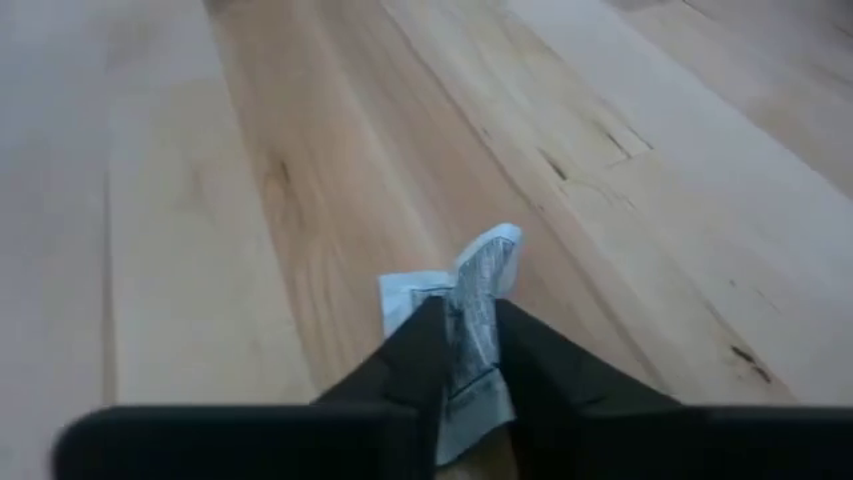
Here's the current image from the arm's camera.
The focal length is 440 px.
Estimate the sideways and vertical offset of the white packet at (459, 314) from the gripper's line of sight. Reply in plain English.
Answer: Relative to where the gripper currently aims, the white packet at (459, 314) lies 0.3 centimetres left and 0.7 centimetres up.
